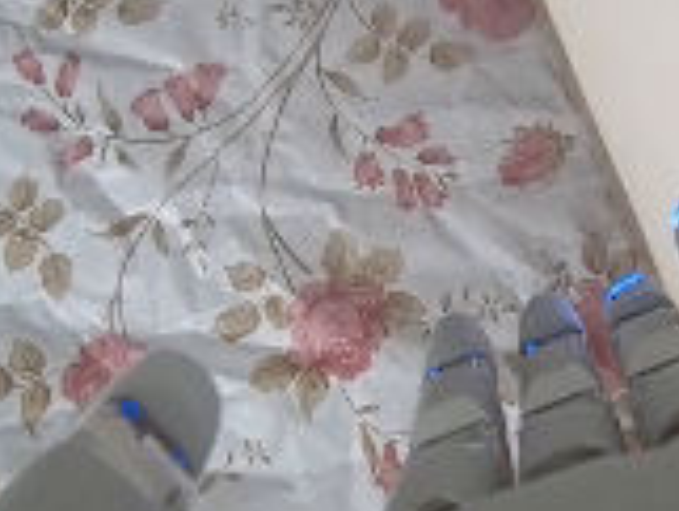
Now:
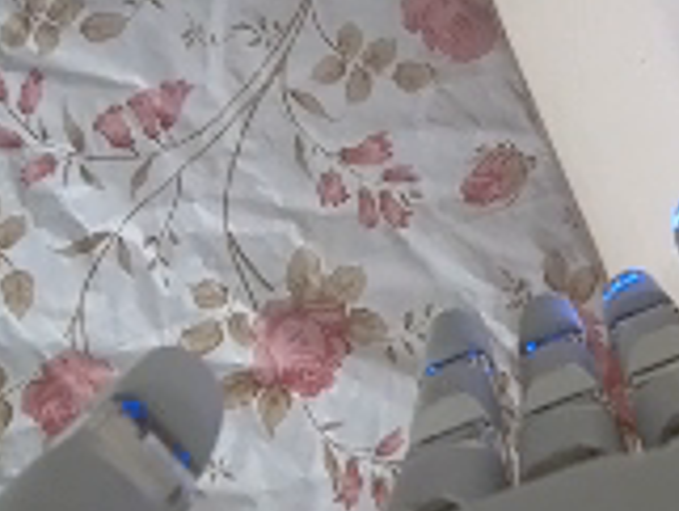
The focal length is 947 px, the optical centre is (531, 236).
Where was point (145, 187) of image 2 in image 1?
[181, 170]
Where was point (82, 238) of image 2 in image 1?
[118, 221]
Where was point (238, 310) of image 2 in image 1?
[275, 293]
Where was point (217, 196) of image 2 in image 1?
[253, 178]
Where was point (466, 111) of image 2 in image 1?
[502, 91]
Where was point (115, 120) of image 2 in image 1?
[152, 102]
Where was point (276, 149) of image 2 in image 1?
[312, 131]
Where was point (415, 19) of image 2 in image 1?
out of view
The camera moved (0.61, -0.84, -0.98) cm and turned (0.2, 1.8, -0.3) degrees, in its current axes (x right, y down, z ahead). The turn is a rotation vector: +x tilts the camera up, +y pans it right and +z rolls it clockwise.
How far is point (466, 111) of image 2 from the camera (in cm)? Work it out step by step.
Same point in image 1: (502, 91)
Lens distortion: small, but non-square pixels can throw off triangulation
Estimated depth: about 58.5 cm
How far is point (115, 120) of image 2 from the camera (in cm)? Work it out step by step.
Same point in image 1: (152, 102)
Lens distortion: small, but non-square pixels can throw off triangulation
Estimated depth: about 55.3 cm
